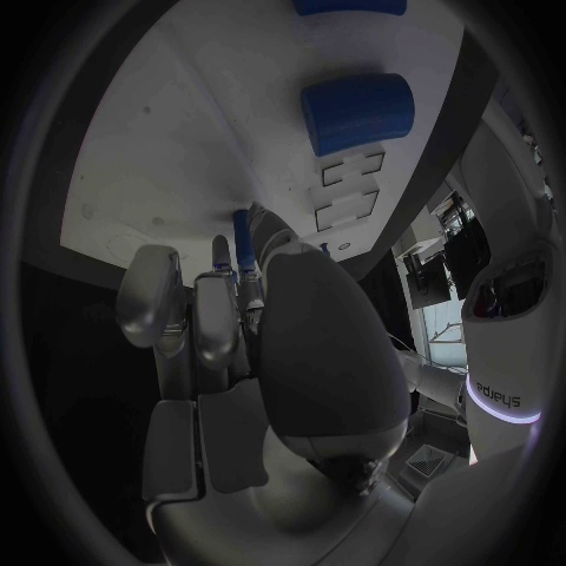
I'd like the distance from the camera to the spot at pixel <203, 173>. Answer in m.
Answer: approximately 0.087 m
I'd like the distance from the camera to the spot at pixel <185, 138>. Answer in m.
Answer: approximately 0.064 m
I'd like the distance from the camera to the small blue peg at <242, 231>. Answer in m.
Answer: approximately 0.124 m
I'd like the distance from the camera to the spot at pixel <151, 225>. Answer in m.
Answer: approximately 0.108 m
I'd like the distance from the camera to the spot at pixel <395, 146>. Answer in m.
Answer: approximately 0.101 m
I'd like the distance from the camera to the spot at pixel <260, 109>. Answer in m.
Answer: approximately 0.071 m
